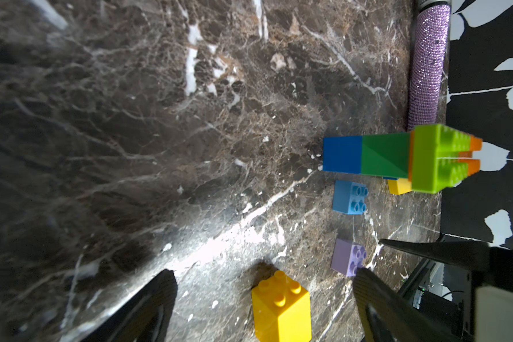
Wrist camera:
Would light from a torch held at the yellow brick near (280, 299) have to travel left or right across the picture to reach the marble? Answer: left
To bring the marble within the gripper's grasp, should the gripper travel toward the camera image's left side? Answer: yes
